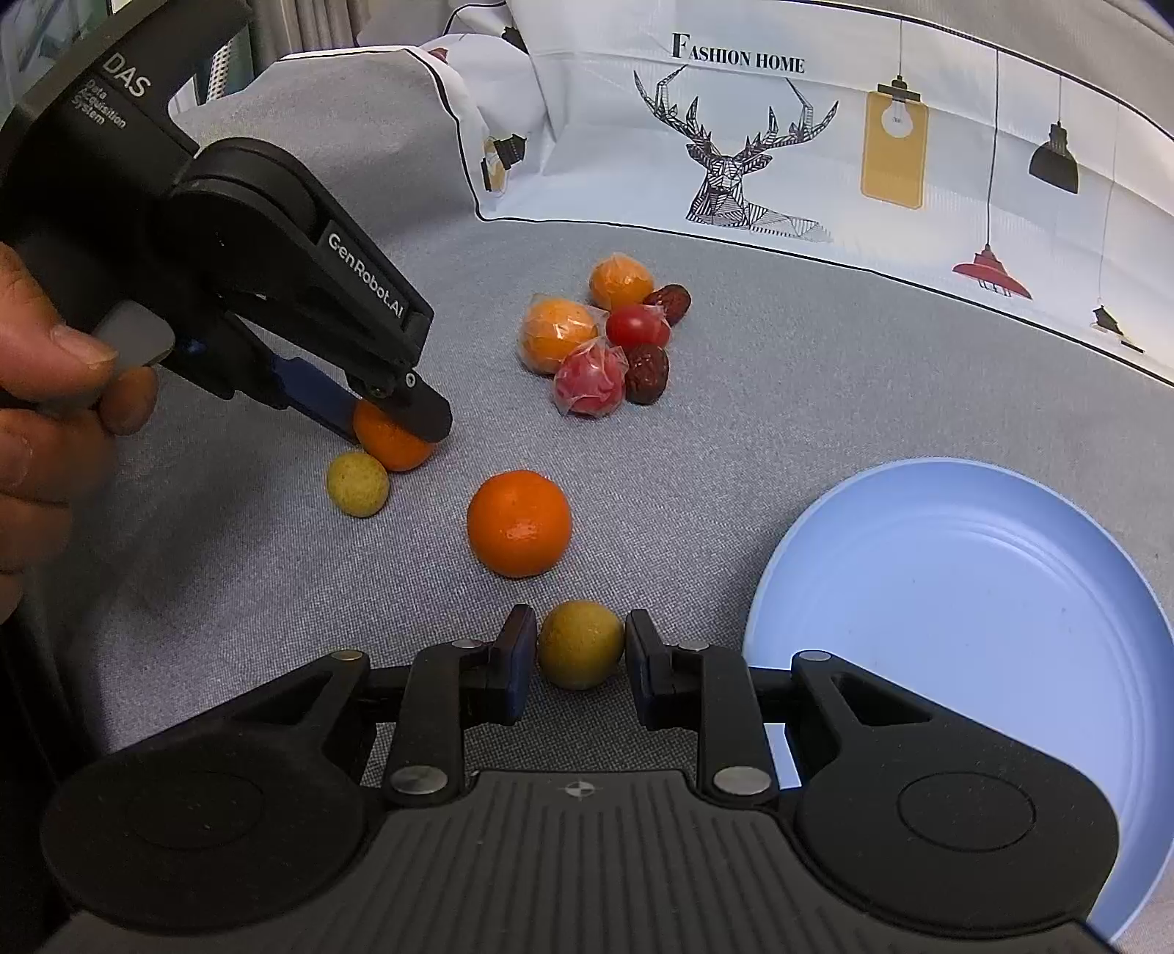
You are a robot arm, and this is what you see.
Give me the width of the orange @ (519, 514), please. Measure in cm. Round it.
roughly 4 centimeters

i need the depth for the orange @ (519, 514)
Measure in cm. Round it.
Maybe 18 centimeters.

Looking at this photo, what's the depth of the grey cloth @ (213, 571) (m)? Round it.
I'd estimate 0.20 meters.

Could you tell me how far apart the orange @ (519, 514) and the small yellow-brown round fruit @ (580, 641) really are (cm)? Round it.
Around 6 centimeters.

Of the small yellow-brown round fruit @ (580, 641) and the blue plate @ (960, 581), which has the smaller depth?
I'd say the small yellow-brown round fruit.

